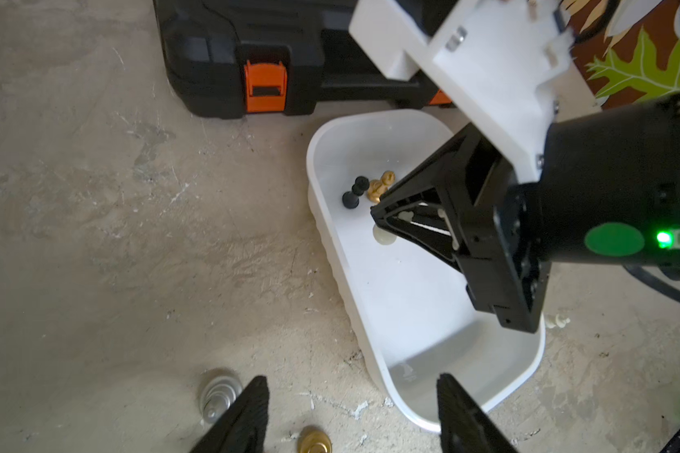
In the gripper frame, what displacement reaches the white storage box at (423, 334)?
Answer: 65 millimeters to the right, 115 millimeters down, 137 millimeters forward
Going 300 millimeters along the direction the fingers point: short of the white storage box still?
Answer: No
